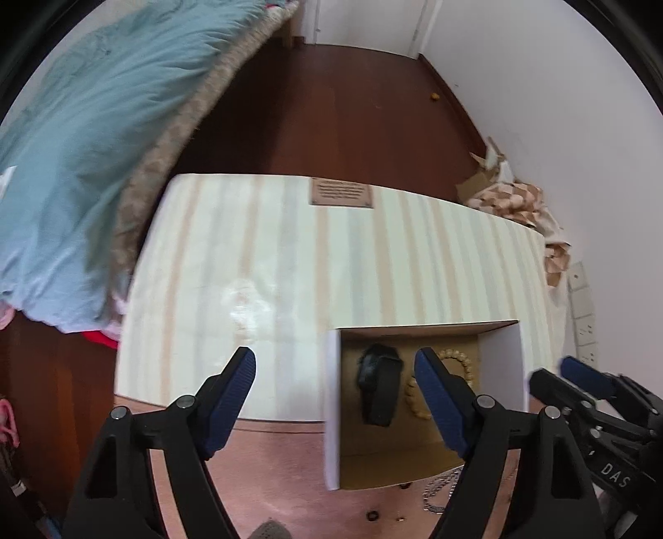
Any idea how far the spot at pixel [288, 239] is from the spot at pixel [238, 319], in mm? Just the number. 99
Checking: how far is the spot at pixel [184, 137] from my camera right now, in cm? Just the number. 36.2
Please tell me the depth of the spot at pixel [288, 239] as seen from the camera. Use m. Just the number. 0.267
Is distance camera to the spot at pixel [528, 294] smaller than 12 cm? nope
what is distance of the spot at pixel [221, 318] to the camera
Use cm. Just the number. 23.1
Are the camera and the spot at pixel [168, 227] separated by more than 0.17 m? yep
